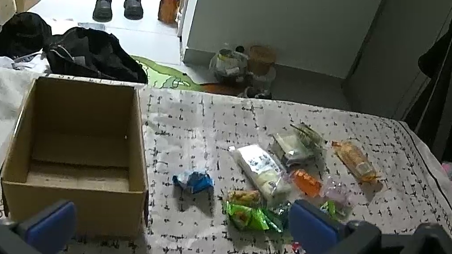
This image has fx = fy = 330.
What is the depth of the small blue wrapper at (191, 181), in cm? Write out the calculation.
True size ≈ 5.5 cm
Edge pixels: (173, 183), (212, 180)
Size in pixels = √((212 - 173)² + (183 - 180)²) = 39 px
Distance from the camera = focal length · true size / size in pixels = 330 · 5.5 / 39 = 46.5 cm
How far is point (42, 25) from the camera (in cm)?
145.3
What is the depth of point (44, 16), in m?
1.75
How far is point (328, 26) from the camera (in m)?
1.51
